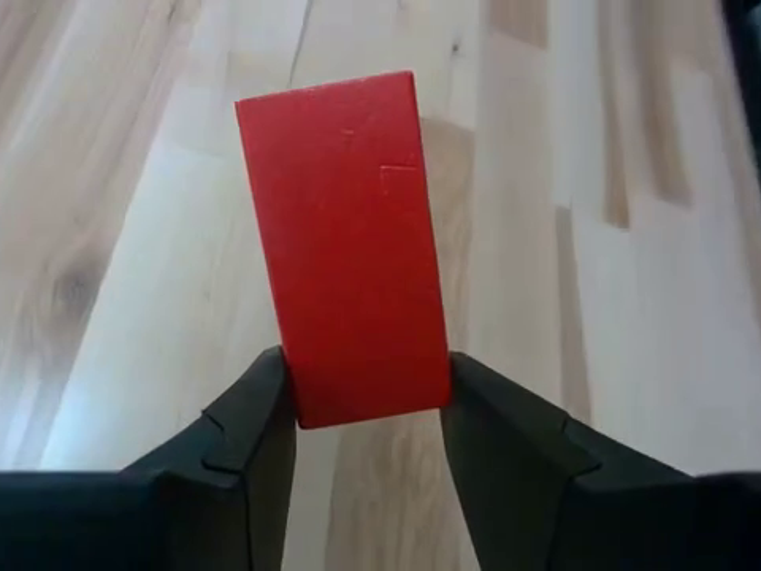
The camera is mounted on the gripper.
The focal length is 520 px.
**Edge to edge, how wide is the red block in centimeters? No need to be exact. Write numbers in words.**
Three centimetres.

